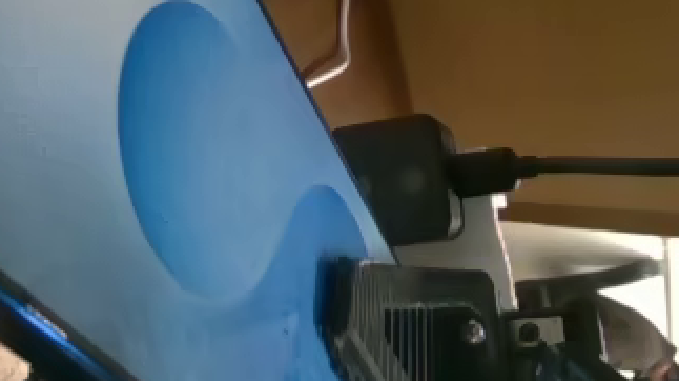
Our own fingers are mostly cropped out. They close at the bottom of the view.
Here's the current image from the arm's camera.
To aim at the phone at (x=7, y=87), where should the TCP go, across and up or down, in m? left: 0.033 metres, up: 0.046 metres
